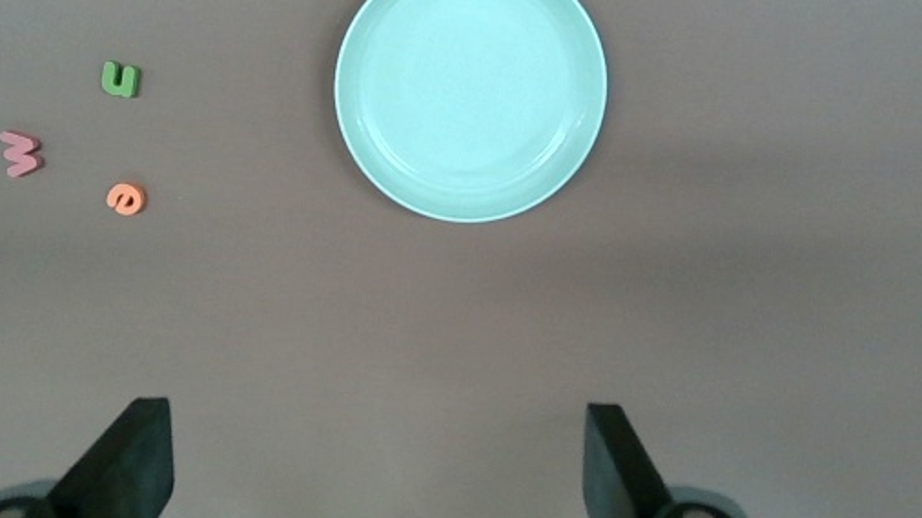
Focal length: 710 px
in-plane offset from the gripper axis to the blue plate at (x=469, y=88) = Right 4.3 centimeters / up 7.3 centimeters
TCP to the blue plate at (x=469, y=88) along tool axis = 38.1 centimeters
